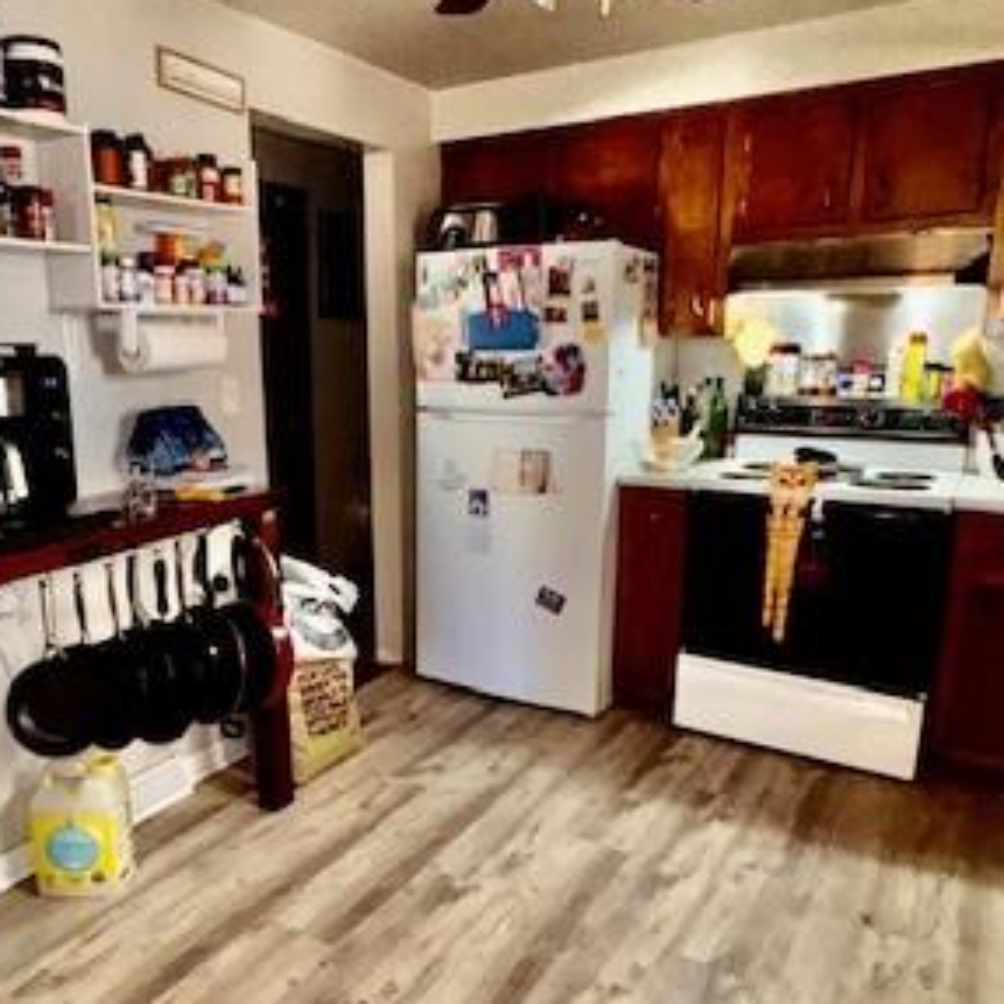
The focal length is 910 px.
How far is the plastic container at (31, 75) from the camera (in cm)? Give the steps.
Edge pixels: (34, 36), (34, 111)
True size: about 17.3 cm
Size in pixels = 111 - 36 = 75 px
Distance from the camera = focal length * true size / size in pixels = 910 * 17.3 / 75 = 209.9 cm
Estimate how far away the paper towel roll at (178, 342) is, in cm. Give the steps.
Edge pixels: (114, 340), (228, 349)
True size: about 31.6 cm
Size in pixels = sqrt((228 - 114)^2 + (349 - 340)^2) = 114 px
Distance from the camera = focal length * true size / size in pixels = 910 * 31.6 / 114 = 252.2 cm
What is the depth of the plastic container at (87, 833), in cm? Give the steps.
Edge pixels: (81, 756), (81, 896)
True size: about 35.4 cm
Size in pixels = 896 - 756 = 140 px
Distance from the camera = focal length * true size / size in pixels = 910 * 35.4 / 140 = 230.1 cm
